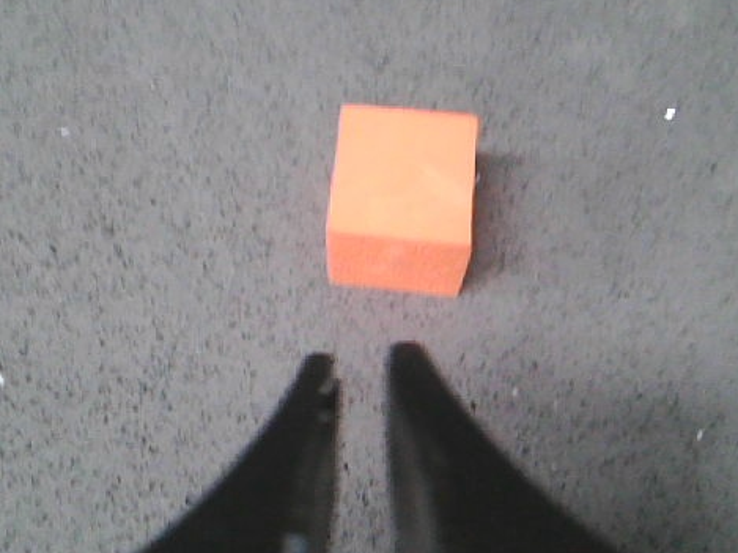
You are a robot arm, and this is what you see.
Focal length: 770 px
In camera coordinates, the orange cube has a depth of 12.6 in.
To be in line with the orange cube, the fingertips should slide 0.6 in to the right.
